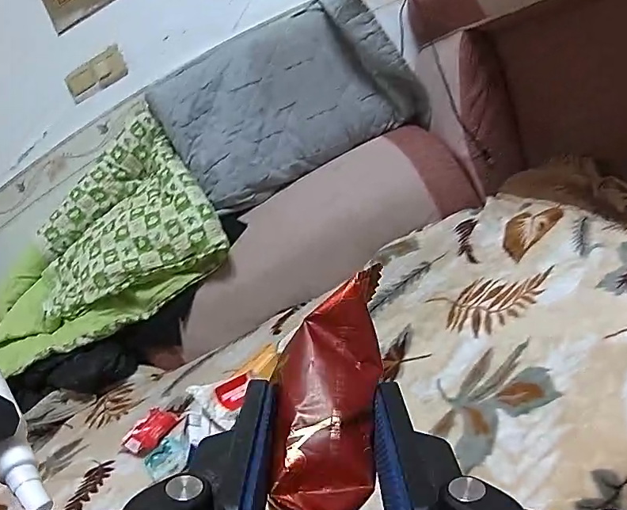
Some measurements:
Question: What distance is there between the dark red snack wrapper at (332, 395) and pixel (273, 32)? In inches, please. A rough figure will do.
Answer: Approximately 45 inches.

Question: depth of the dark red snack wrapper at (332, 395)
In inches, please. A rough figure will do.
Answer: Approximately 4 inches.

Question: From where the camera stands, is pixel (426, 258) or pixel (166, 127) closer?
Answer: Pixel (426, 258).

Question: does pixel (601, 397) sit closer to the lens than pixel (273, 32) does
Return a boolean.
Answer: True

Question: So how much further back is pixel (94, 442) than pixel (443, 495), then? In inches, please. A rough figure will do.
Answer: Approximately 27 inches.

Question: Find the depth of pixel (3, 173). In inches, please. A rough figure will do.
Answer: Approximately 46 inches.

